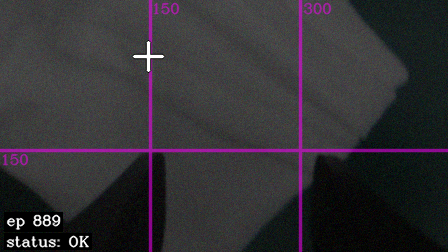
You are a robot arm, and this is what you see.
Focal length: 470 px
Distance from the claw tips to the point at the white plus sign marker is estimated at 109 mm.
